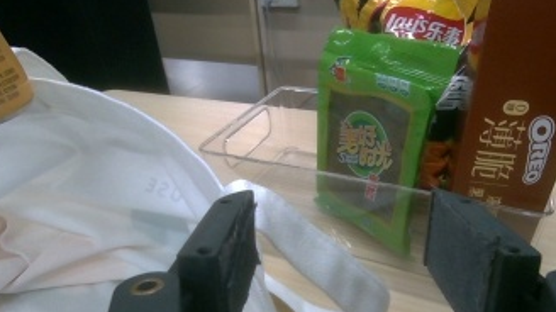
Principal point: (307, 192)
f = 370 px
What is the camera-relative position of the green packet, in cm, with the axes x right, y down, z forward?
(4.9, -7.9, 24.0)
